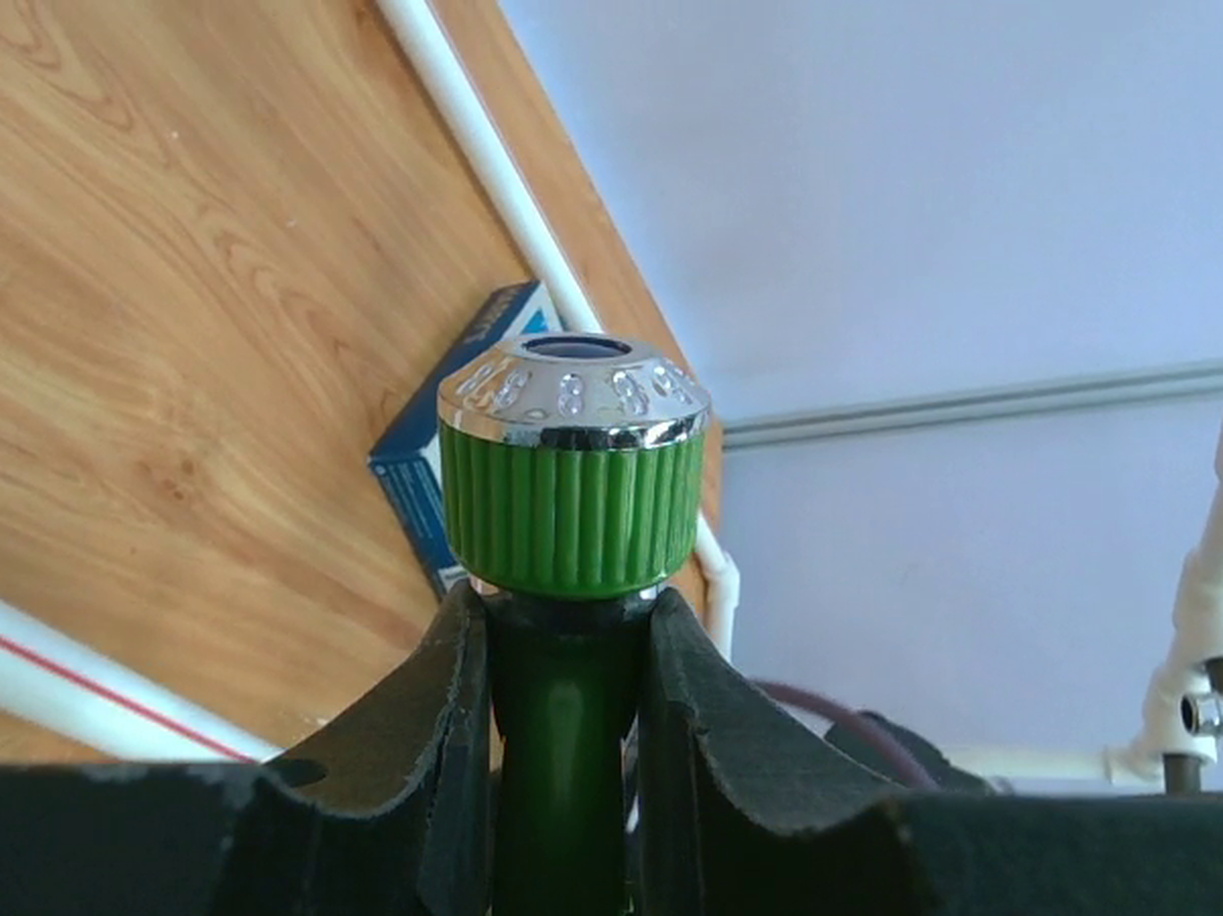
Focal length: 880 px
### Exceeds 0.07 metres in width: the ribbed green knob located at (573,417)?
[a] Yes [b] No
b

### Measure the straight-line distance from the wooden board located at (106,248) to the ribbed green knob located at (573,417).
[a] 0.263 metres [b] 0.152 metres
a

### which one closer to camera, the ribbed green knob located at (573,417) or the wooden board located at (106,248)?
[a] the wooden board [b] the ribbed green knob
b

